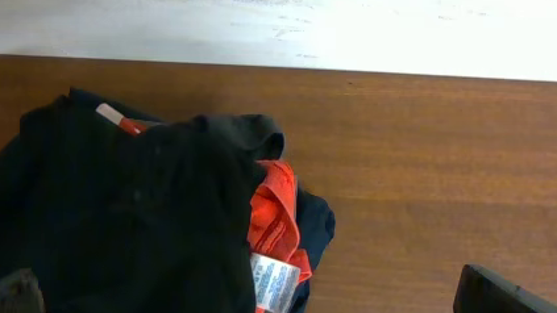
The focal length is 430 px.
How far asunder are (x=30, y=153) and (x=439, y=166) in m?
0.39

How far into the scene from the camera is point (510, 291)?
8.2cm

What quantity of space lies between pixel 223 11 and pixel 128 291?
0.26 m

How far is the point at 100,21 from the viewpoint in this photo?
1.323 feet

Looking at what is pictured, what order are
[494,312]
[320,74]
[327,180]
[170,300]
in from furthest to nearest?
[320,74], [327,180], [170,300], [494,312]

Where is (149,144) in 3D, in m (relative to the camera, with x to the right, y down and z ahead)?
(-0.096, -0.009, 0.314)

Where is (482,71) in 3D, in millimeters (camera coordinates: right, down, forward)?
(234, -98, 501)

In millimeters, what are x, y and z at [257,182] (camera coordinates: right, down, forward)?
(-16, 19, 315)

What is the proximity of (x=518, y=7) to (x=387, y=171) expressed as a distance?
0.641ft

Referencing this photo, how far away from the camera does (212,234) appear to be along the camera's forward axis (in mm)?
289

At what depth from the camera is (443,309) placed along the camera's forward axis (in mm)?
428

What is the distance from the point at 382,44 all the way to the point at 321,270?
23.8 centimetres

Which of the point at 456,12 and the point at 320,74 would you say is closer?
the point at 456,12

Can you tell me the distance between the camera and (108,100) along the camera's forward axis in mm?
454

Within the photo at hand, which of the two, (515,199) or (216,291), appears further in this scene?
(515,199)

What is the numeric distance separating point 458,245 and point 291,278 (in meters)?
0.23

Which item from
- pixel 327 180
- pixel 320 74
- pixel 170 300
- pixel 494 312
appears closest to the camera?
pixel 494 312

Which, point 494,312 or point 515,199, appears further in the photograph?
point 515,199

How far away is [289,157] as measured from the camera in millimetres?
460

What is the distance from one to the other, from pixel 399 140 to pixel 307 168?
0.11 meters

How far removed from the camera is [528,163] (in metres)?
0.48

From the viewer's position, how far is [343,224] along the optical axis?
1.457ft

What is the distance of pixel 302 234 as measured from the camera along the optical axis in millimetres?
396
